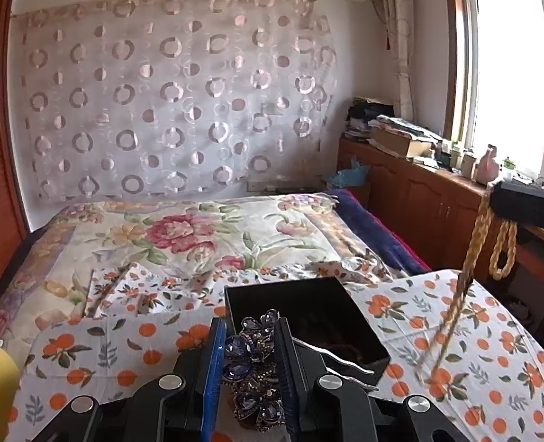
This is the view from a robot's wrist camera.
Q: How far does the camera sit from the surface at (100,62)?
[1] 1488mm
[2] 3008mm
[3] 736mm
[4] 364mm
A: 1
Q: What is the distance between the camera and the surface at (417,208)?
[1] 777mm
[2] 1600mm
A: 2
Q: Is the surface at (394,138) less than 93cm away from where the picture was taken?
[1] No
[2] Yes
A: 1
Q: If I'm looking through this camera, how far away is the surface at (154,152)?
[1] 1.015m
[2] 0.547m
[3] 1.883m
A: 3
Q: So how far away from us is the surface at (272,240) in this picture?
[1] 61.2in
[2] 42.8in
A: 2
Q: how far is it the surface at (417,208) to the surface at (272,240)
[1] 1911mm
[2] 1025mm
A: 2
